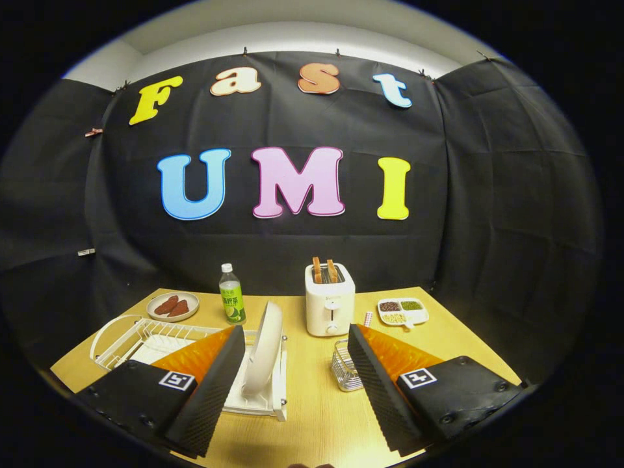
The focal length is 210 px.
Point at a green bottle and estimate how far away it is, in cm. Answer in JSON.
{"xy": [229, 283], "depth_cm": 54.1}
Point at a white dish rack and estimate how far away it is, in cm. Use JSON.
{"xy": [153, 338], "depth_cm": 42.8}
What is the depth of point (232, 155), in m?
0.719
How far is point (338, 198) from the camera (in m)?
0.798
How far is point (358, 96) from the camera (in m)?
0.704
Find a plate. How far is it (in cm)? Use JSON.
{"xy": [185, 296], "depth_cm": 69.8}
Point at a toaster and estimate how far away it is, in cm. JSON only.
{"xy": [329, 296], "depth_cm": 47.2}
